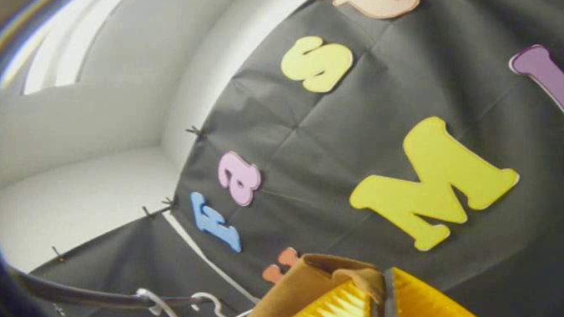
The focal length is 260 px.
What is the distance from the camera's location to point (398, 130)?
50.4 centimetres

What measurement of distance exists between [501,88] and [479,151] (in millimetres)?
173

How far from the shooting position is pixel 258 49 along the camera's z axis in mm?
712

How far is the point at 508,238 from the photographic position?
391 mm

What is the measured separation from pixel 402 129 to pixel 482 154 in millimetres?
188

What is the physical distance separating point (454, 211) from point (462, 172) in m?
0.112

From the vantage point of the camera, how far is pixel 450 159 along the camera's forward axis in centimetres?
45.0

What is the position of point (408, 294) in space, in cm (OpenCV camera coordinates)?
(5.5, 7.3, 9.1)

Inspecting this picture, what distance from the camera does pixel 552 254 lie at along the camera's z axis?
12.00 inches

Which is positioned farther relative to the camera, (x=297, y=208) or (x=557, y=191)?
(x=297, y=208)

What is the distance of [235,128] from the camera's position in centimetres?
79.2

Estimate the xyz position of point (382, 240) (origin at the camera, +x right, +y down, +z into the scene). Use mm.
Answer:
(258, 247, 597)

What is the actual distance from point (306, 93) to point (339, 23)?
0.230 meters

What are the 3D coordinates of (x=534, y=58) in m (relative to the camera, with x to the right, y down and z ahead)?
(0.480, -0.291, 0.281)

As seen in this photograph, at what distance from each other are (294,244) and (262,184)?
236mm

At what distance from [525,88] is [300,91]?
534 millimetres

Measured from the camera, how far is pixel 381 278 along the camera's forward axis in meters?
0.114

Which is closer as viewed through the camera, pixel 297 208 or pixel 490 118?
pixel 490 118

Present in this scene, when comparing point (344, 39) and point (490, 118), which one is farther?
point (344, 39)

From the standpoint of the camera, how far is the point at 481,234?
0.435 metres

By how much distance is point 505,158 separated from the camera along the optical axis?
1.227ft
